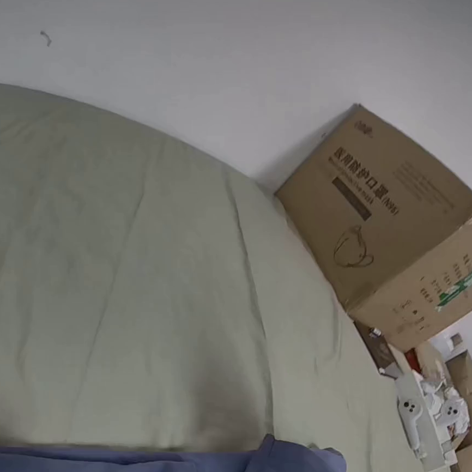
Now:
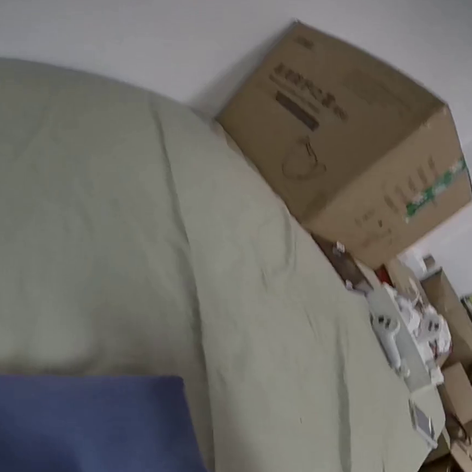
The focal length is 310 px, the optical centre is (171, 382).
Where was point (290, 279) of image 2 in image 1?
[335, 367]
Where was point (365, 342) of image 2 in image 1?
[391, 425]
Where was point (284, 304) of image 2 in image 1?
[330, 391]
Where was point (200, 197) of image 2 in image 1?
[270, 285]
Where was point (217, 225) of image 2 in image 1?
[283, 315]
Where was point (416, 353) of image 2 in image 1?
[434, 436]
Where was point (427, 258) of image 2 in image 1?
[454, 336]
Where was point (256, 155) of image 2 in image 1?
[312, 237]
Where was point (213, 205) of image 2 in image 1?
[279, 294]
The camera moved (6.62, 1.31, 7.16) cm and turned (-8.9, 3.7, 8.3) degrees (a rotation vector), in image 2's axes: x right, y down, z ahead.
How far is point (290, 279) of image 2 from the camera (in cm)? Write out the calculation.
Match in image 1: (335, 367)
Lens distortion: too large to triangulate
Estimated depth ≈ 44.9 cm
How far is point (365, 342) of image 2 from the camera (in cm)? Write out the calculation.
Match in image 1: (391, 425)
Lens distortion: too large to triangulate
Estimated depth ≈ 53.9 cm
